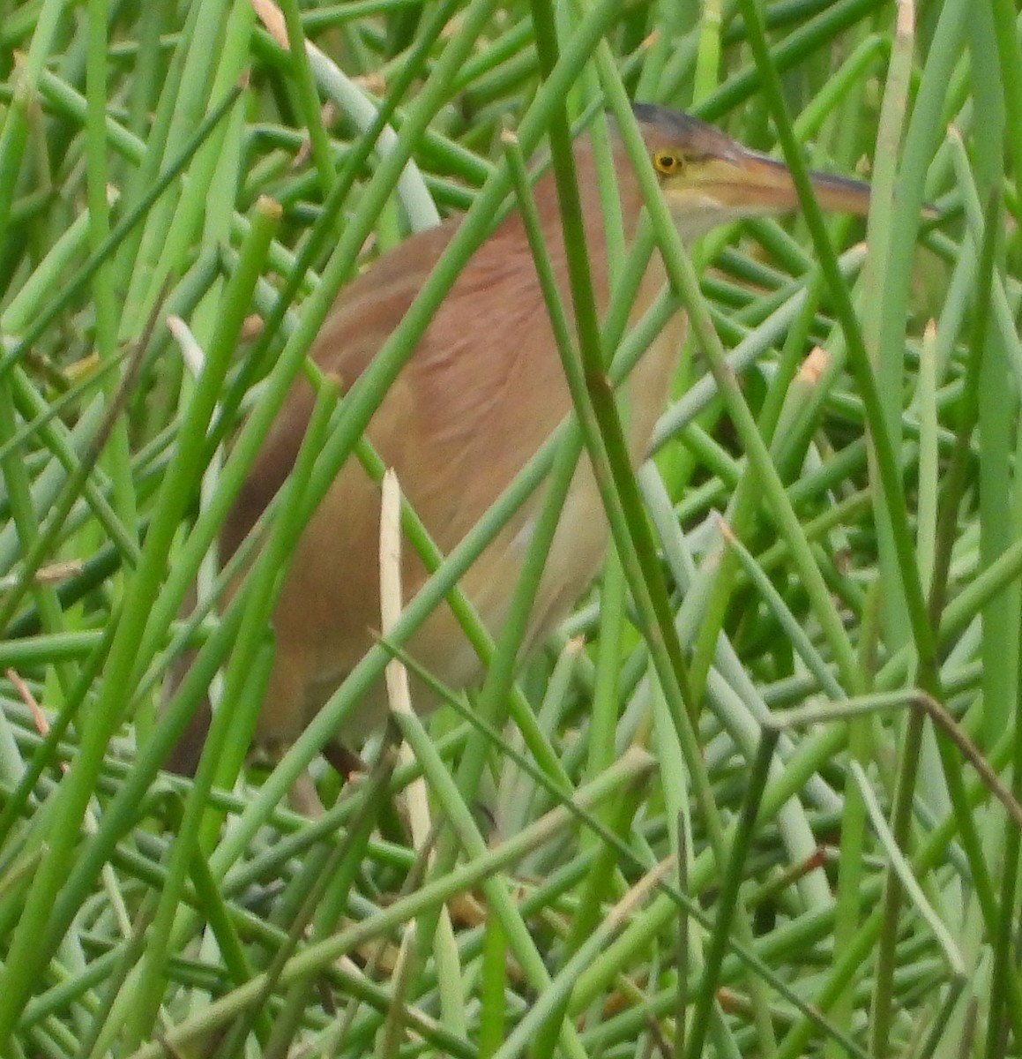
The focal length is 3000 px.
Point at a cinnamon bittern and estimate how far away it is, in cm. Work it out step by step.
Location: (477, 422)
Edges: (191, 766), (710, 131)
Size in pixels = √((710 − 191)² + (766 − 131)²) = 820 px
True size ≈ 22.0 cm
Depth = focal length × true size / size in pixels = 3000 × 22.0 / 820 = 80.5 cm
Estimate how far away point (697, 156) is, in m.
0.796
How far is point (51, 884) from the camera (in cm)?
51.6
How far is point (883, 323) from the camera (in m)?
0.582
